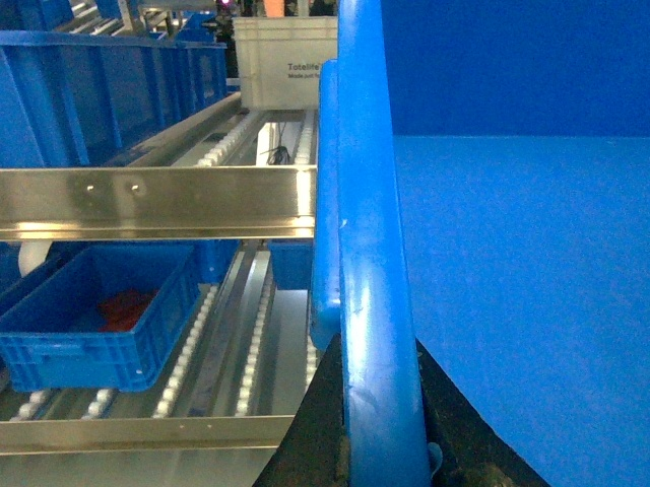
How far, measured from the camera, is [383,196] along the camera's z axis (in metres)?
0.099

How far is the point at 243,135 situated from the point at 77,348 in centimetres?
57.9

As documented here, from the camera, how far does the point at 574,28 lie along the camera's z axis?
0.237m

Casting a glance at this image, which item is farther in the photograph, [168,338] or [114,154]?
[168,338]

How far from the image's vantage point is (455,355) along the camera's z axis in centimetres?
24.1

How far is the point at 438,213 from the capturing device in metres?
0.284

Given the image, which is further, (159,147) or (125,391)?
(125,391)

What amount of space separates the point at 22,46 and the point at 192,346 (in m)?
0.787

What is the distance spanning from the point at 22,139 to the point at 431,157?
1.658 ft

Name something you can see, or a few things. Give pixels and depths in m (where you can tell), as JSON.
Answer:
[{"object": "small blue crate", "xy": [92, 316], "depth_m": 1.137}, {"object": "blue box", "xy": [103, 91], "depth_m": 0.597}, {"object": "white crate", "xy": [285, 61]}]

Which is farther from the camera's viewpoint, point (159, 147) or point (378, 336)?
point (159, 147)

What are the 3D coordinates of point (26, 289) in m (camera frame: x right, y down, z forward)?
(-0.770, 0.091, 1.021)

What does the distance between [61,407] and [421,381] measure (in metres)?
1.101

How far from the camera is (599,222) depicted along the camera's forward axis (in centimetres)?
28.6

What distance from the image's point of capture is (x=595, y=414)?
0.226 m

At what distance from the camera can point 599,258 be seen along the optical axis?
274 mm

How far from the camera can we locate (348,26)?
0.135 m

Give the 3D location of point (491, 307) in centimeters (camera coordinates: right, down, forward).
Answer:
(9.8, 3.4, 25.7)
